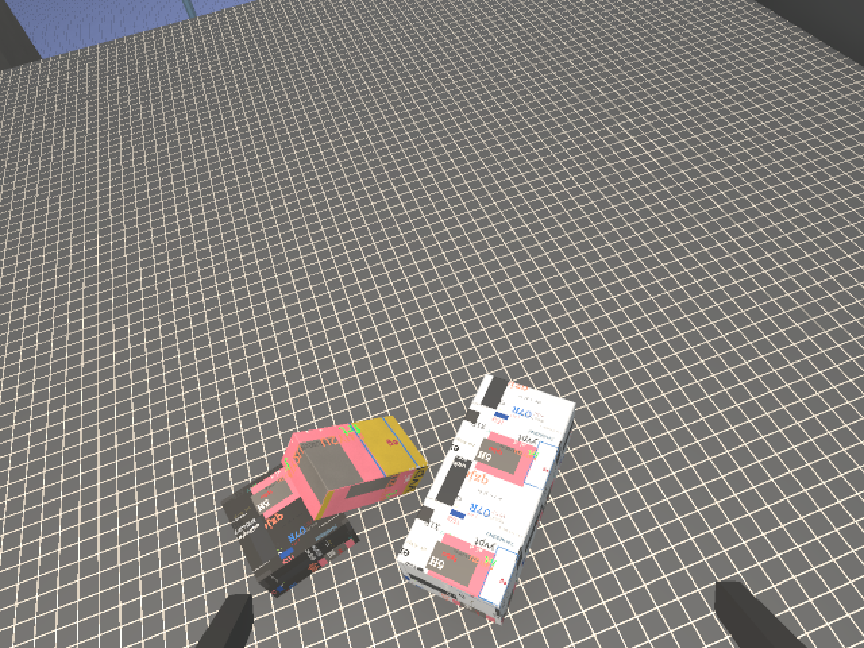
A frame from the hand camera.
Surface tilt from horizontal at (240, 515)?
~0 deg.
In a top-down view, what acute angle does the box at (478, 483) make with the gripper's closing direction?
~63 deg.
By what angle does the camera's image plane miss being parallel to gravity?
~52 deg.
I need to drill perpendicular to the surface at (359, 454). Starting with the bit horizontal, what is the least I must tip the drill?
~53 deg.
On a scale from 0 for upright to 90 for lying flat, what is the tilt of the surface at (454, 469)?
~90 deg.
